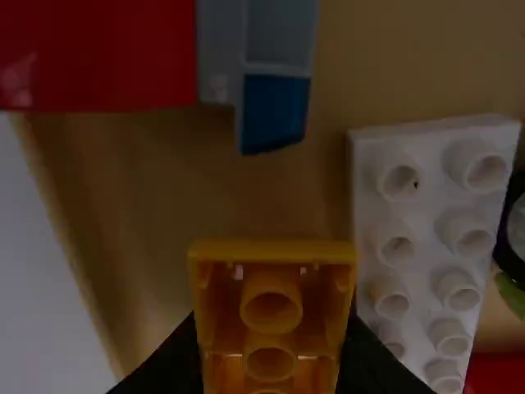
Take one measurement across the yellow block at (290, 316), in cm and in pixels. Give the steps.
True span ~ 3.2 cm
Edges: (194, 316), (348, 316)
Span in pixels = 348 - 194 = 154 px
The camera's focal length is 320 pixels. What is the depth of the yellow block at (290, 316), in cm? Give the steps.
Distance from the camera = focal length * true span / span in pixels = 320 * 3.2 / 154 = 6.6 cm
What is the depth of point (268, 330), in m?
0.066
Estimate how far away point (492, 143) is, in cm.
6.2
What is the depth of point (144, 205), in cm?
7.9
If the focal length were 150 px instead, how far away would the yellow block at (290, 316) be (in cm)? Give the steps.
Distance from the camera = focal length * true span / span in pixels = 150 * 3.2 / 154 = 3.1 cm
